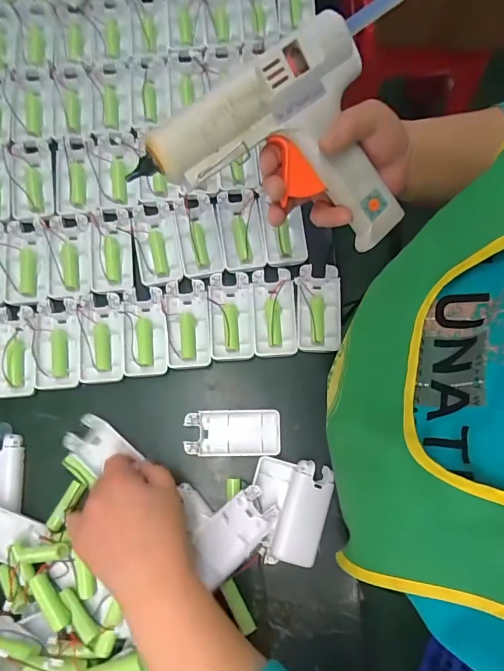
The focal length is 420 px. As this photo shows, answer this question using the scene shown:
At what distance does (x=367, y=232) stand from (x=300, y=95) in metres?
0.118

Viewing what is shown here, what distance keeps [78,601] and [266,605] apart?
169 mm

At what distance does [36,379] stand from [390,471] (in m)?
0.353

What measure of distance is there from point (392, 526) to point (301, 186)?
0.877ft

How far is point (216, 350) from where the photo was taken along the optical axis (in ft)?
1.464

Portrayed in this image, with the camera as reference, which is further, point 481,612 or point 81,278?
point 81,278

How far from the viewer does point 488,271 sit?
26.5cm

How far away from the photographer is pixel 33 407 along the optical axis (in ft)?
1.418

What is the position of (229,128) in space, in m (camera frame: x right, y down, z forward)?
(-0.016, -0.145, 0.326)

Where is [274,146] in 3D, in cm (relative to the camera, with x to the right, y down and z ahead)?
(1.8, -14.4, 35.2)

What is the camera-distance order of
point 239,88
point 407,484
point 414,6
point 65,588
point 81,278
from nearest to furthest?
point 407,484 < point 239,88 < point 65,588 < point 81,278 < point 414,6

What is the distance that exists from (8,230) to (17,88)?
17.9 centimetres

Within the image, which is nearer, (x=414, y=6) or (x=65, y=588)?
(x=65, y=588)

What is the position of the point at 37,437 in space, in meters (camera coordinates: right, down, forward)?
(-0.221, 0.110, 0.430)

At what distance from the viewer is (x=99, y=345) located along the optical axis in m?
0.443

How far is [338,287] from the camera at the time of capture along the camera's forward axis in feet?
1.529

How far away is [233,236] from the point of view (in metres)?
0.486

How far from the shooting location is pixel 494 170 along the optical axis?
28.9cm

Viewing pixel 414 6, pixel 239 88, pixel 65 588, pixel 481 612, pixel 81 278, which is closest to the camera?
pixel 481 612

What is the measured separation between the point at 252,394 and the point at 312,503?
0.124 m

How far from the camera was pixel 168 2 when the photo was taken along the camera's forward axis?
23.43 inches

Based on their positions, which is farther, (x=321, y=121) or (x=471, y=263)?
(x=321, y=121)

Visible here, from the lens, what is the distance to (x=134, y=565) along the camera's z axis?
11.11 inches
